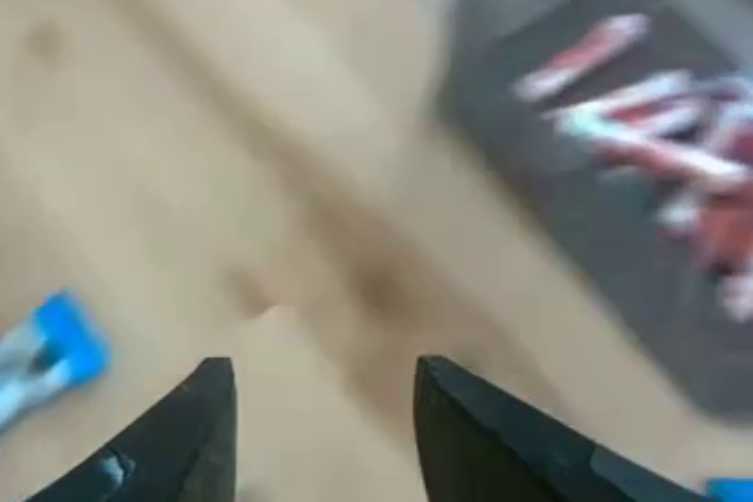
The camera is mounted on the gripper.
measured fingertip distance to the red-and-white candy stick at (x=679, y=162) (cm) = 19.6
